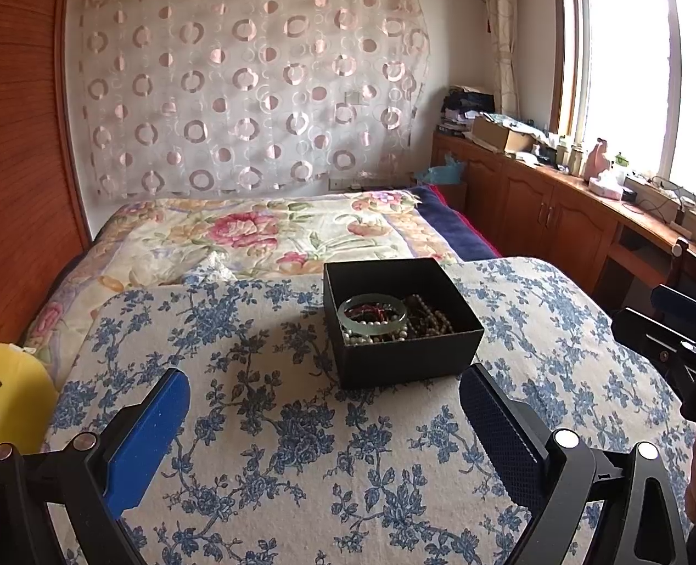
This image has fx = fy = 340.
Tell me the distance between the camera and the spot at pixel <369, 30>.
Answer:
168.9 centimeters.
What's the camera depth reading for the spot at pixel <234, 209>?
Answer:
132.7 centimeters.
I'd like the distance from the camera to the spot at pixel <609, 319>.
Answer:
38.1 centimeters.
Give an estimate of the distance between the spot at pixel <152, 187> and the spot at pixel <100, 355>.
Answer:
197.8 centimeters.
